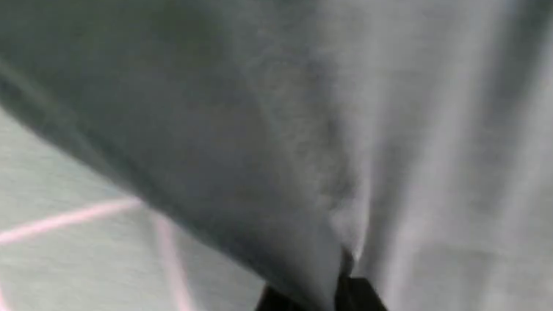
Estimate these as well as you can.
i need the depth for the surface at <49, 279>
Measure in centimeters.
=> Approx. 15.6 centimeters.
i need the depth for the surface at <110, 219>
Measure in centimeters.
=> Approx. 14.7 centimeters.
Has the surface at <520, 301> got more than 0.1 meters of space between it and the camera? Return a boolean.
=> True
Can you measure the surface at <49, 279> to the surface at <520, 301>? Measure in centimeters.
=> Approx. 11.2 centimeters.
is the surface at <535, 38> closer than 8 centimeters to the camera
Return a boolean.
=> False
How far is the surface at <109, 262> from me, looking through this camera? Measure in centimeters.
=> Approx. 15.5 centimeters.
